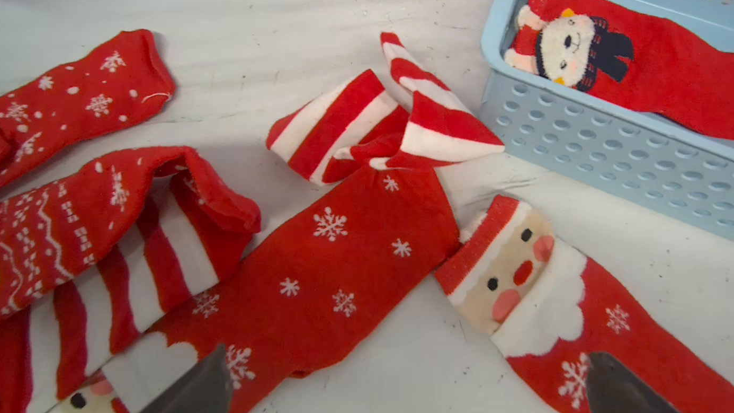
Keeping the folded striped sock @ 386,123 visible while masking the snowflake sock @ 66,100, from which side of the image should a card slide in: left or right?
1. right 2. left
2. left
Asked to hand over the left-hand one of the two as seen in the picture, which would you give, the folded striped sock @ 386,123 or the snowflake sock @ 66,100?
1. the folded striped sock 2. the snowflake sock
2. the snowflake sock
